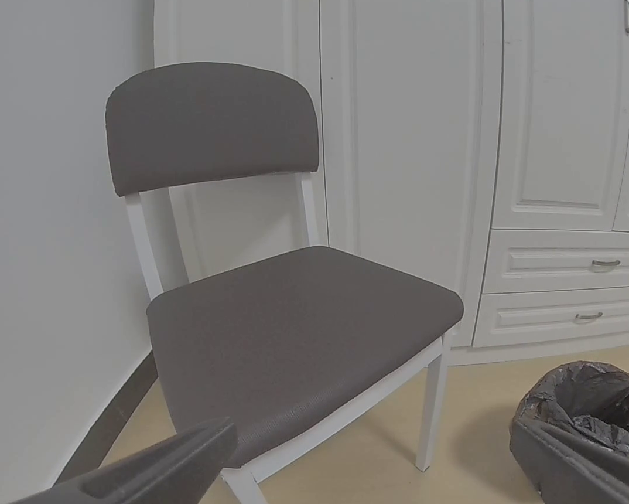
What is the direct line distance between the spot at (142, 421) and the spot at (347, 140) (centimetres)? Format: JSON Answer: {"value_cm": 92.0}
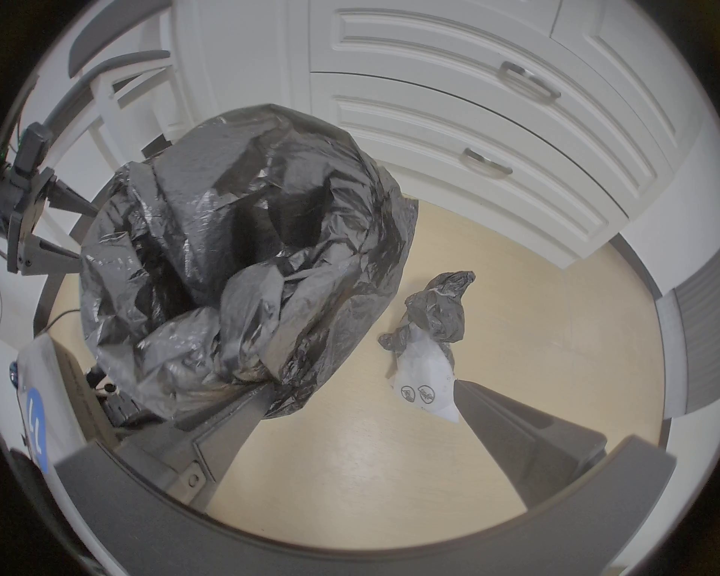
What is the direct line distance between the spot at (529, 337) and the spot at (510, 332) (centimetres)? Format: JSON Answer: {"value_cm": 5.9}
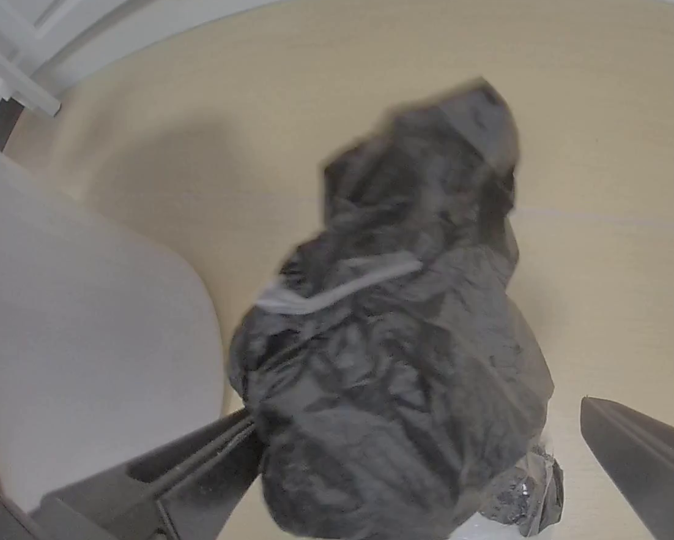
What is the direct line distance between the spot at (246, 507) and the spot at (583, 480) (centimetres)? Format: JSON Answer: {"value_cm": 20.0}
